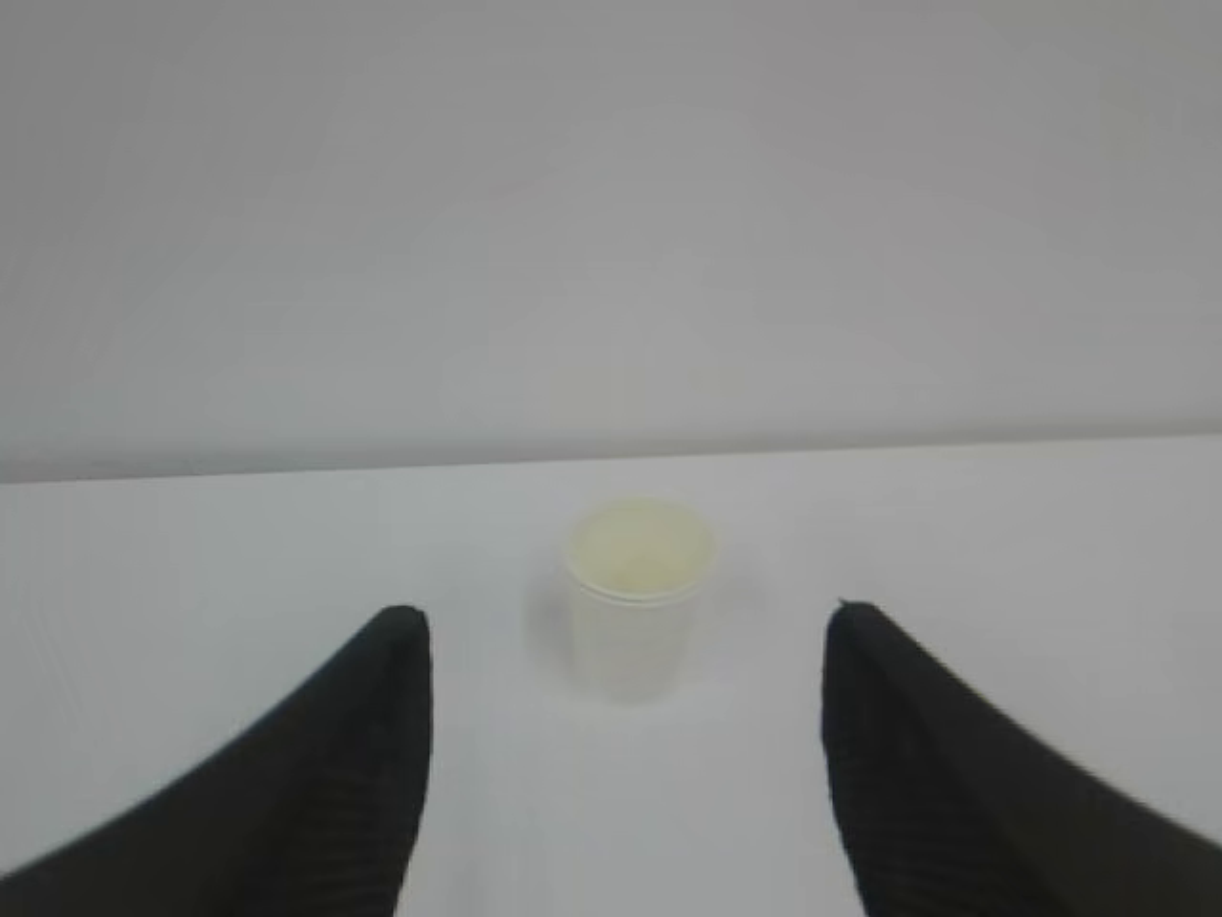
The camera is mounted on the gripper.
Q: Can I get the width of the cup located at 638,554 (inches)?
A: That'd be about 2.3in.
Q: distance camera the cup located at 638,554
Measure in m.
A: 0.450m or so.
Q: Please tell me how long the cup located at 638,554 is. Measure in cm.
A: Around 9.6cm, longest side.
